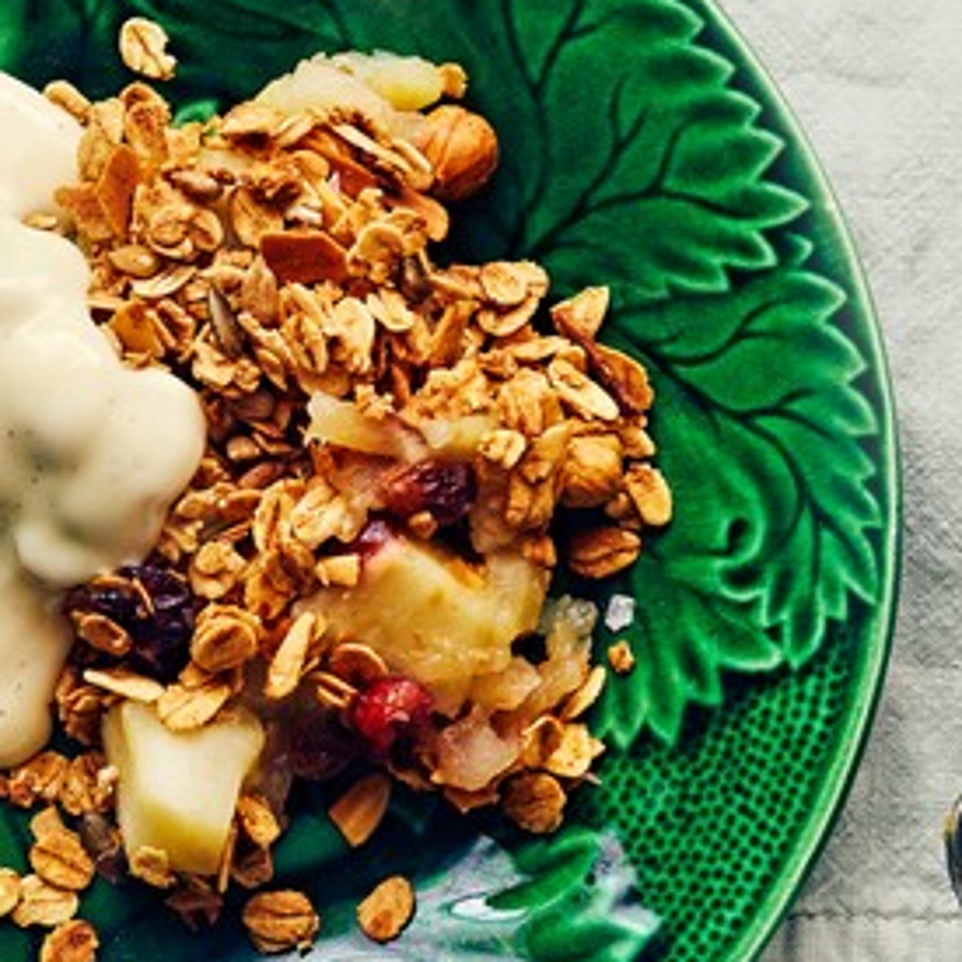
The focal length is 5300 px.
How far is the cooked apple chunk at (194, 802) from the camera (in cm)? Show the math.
Edge pixels: (223, 714), (223, 877)
Actual size ~ 2.3 cm
Apparent size = 877 - 714 = 163 px
Distance from the camera = focal length * actual size / apparent size = 5300 * 2.3 / 163 = 74.8 cm
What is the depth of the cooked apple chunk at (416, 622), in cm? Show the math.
Edge pixels: (362, 559), (511, 663)
Actual size ~ 2.6 cm
Apparent size = sqrt((511 - 362)**2 + (663 - 559)**2) = 182 px
Distance from the camera = focal length * actual size / apparent size = 5300 * 2.6 / 182 = 75.7 cm
